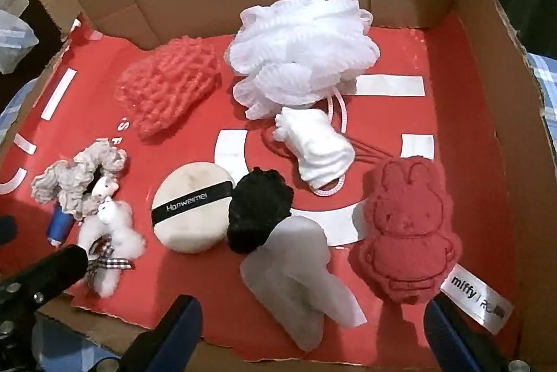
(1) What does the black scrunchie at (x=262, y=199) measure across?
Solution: roughly 4.0 cm
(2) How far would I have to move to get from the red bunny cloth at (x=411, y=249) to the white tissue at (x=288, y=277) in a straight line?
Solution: roughly 5.4 cm
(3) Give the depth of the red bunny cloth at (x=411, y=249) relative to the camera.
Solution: roughly 13.0 cm
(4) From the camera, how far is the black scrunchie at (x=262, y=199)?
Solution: roughly 15.1 cm
